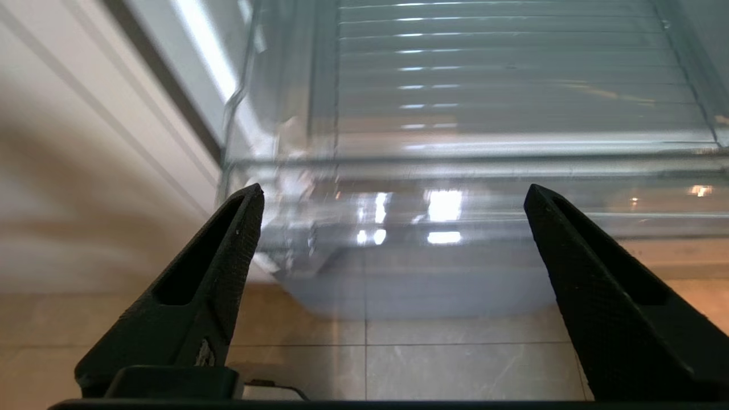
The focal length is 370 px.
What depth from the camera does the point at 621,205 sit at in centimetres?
37.1

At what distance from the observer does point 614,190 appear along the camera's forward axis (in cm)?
37.7

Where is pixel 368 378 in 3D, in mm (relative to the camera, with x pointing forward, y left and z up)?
(1027, -8, -489)

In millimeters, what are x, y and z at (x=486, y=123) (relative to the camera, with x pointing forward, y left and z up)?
(360, -119, 81)

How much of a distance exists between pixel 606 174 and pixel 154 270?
0.840 metres

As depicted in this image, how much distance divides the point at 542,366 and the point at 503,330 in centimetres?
13.7

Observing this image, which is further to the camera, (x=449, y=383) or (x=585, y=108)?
(x=449, y=383)

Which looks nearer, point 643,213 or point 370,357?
point 643,213

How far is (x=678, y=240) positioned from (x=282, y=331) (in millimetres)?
973

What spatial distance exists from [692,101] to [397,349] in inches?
35.38

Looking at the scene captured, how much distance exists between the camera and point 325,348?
1.069m

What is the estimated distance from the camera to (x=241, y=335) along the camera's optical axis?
3.569 feet

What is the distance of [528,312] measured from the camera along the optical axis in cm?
106.6

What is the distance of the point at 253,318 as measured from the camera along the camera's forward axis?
3.668ft

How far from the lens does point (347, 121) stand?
1.191ft

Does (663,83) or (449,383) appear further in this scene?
(449,383)

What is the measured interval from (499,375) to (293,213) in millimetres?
912

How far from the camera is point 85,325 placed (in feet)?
3.487

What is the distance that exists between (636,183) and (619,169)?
2.1 centimetres

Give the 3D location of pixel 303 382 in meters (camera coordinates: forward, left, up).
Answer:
(1.038, 0.177, -0.506)

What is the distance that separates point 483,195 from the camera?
0.381 m
